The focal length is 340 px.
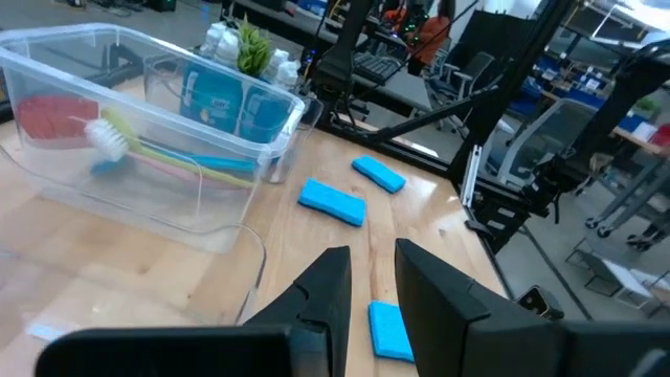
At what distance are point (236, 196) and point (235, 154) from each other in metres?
0.052

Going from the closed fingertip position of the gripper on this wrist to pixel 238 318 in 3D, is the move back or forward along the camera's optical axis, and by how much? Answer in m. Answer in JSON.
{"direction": "forward", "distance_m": 0.210}

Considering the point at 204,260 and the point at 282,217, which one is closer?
the point at 204,260

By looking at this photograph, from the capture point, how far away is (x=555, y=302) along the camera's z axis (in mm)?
459

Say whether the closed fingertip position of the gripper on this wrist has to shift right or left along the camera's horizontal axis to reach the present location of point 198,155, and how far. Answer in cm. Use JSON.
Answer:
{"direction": "left", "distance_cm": 13.3}

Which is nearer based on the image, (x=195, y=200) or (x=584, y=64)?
(x=195, y=200)

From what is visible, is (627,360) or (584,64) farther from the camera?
(584,64)

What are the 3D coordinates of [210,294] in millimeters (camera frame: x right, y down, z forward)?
(-124, 100, 330)

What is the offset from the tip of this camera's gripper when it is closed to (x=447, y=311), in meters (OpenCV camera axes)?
(0.011, 0.004, -0.044)

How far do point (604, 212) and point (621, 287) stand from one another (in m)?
1.298

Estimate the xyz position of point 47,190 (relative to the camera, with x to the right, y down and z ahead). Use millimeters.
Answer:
(-295, -2, 342)

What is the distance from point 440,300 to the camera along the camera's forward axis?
68 millimetres

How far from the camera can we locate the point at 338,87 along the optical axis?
75.4 cm

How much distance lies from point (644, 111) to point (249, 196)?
16.333 ft

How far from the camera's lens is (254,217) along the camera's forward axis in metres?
0.452

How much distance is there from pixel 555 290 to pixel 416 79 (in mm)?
1979

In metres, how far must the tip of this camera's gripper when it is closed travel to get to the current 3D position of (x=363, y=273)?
0.343

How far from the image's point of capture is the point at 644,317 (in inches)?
103.51

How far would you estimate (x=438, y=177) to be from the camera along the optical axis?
0.838 m

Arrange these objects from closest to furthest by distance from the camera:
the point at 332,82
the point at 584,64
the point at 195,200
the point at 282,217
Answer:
1. the point at 195,200
2. the point at 282,217
3. the point at 332,82
4. the point at 584,64

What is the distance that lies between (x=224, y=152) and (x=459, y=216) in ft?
1.760

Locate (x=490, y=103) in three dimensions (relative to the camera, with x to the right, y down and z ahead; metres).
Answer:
(0.341, -0.200, 0.754)

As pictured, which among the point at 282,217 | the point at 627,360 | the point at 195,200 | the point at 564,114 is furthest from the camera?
the point at 564,114

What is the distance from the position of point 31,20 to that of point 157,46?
141.97 inches

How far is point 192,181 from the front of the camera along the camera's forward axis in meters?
0.321

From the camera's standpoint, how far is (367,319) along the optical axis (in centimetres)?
37.8

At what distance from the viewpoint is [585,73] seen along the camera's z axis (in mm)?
4566
